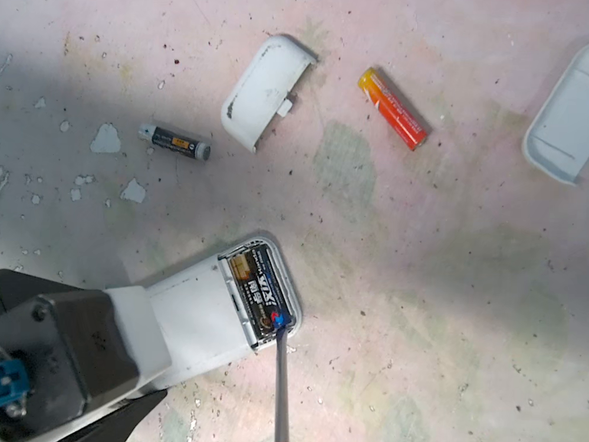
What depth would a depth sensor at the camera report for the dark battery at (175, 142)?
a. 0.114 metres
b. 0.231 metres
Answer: b
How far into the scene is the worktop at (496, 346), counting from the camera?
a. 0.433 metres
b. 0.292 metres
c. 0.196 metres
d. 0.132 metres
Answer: c
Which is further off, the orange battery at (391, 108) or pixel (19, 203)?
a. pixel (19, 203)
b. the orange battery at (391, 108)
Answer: a
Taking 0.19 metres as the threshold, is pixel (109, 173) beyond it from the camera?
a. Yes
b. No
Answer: a
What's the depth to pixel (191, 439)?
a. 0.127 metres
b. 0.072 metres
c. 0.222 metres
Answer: c
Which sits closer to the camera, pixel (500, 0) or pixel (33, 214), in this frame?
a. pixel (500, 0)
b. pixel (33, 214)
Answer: a
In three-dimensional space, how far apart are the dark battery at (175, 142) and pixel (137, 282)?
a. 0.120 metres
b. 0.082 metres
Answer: b
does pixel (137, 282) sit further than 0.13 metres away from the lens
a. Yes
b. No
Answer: a
